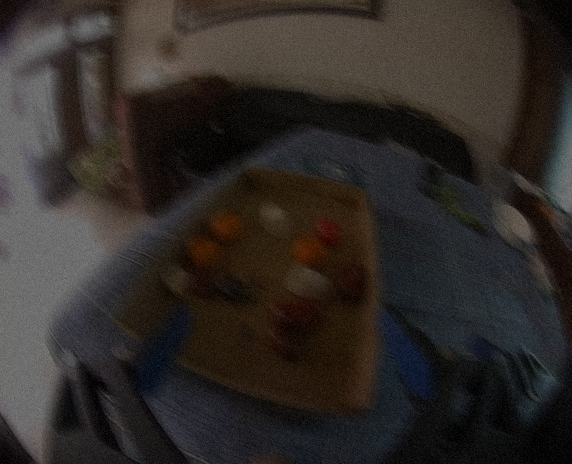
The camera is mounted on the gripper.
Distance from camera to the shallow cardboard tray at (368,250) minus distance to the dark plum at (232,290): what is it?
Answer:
~5.2 cm
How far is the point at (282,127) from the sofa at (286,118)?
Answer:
~7.3 cm
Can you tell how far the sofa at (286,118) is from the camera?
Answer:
~133.3 cm
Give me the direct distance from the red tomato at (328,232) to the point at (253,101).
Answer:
~152.2 cm
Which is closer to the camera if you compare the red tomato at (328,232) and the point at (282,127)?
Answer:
The red tomato at (328,232)
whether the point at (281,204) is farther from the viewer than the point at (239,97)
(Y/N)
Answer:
N
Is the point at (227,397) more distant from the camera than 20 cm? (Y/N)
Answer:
N
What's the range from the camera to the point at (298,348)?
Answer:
~16.0 cm
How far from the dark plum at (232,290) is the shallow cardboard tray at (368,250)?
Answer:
~15.6 cm
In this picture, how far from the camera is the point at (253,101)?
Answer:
~136.5 cm
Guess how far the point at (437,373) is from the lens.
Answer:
~5.3 cm
